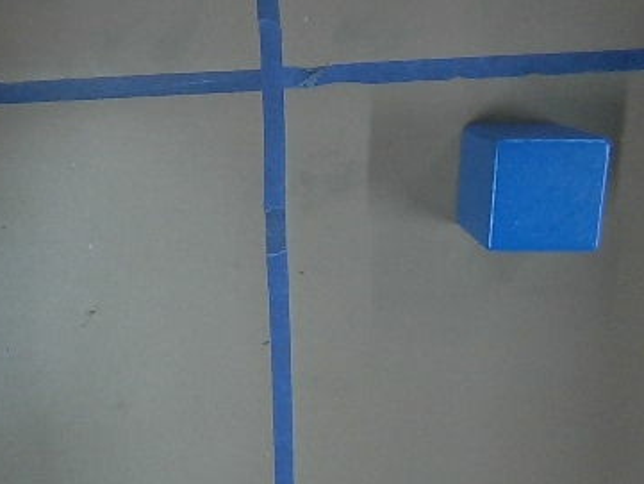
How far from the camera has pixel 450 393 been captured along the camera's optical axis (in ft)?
1.43

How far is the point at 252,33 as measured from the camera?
1.240ft

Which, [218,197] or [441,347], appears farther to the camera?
[441,347]

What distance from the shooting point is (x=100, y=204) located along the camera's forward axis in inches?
15.32

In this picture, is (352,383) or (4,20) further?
(352,383)

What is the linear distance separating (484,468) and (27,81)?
30.4 cm

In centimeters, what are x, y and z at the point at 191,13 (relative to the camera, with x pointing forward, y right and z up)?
(37.2, -5.9, 10.4)

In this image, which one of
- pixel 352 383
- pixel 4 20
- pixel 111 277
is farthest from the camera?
pixel 352 383

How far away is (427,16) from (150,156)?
0.468 feet

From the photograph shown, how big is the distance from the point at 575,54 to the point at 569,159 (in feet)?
0.22

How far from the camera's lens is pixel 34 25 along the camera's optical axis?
1.197ft

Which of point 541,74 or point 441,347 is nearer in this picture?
point 541,74

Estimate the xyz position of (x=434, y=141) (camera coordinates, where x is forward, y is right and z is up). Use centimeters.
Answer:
(40.1, 5.3, 4.7)

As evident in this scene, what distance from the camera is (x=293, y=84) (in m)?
0.39

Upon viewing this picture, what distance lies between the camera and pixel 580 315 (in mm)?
433

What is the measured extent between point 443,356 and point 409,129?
0.12m

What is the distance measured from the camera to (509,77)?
1.305 ft

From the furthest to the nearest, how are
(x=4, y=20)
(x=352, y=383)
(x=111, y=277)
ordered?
(x=352, y=383) → (x=111, y=277) → (x=4, y=20)

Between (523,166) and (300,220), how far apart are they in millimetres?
107

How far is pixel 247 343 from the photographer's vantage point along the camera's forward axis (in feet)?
1.36

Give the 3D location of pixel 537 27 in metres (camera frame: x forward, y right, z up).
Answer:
(0.394, 0.098, 0.098)

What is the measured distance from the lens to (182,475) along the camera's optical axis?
0.43m
